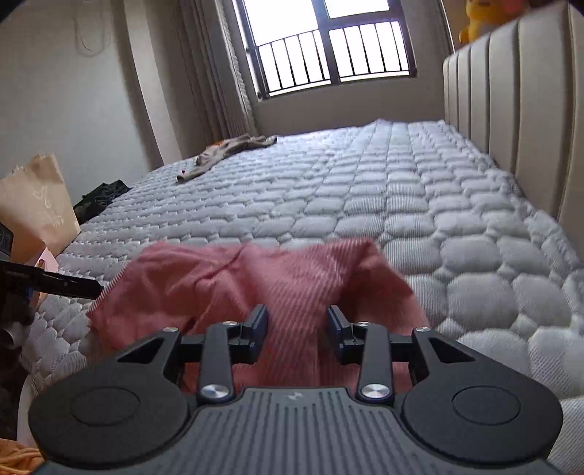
Estimate how far from the lens pixel (374, 206) is.
[A] 16.2 in
[B] 7.6 in
[C] 3.6 in
A
Along the viewing direction, how far away is pixel (454, 244)?
[A] 21.3 in
[B] 42.0 in
[C] 10.8 in
C
pixel (476, 148) or pixel (303, 342) nearer to camera
[A] pixel (303, 342)
[B] pixel (476, 148)
A
Do you think pixel (92, 143) or pixel (410, 454) is closer to the camera?
[A] pixel (92, 143)
[B] pixel (410, 454)
B
Along the viewing direction, how far away is pixel (478, 154)?
[A] 20.8 in
[B] 13.6 in
[C] 8.9 in
A
I'm wondering how far pixel (92, 143) is from pixel (374, 206).
[A] 73.0 in
[B] 47.0 in
A
